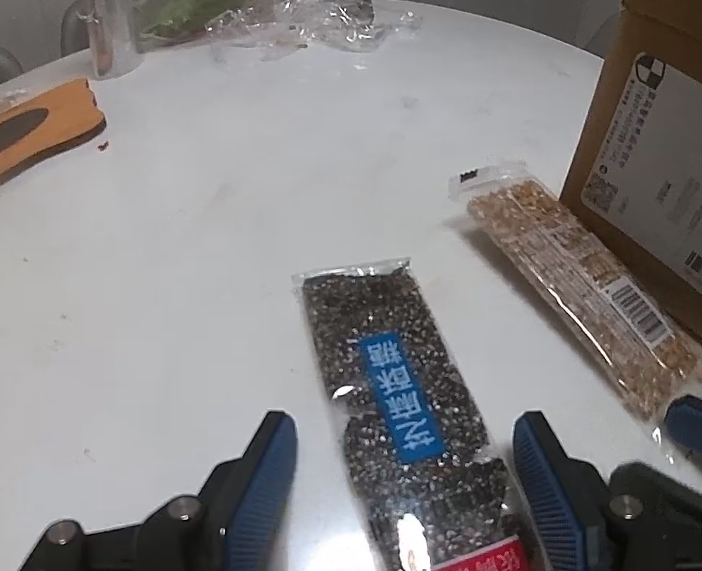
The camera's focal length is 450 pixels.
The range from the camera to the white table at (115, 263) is 0.184 m.
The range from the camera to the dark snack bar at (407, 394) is 0.131 m.
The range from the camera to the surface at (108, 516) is 0.107 m.
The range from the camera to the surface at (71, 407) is 0.133 m.
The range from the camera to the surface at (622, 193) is 0.156 m.
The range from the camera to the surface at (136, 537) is 0.070 m.
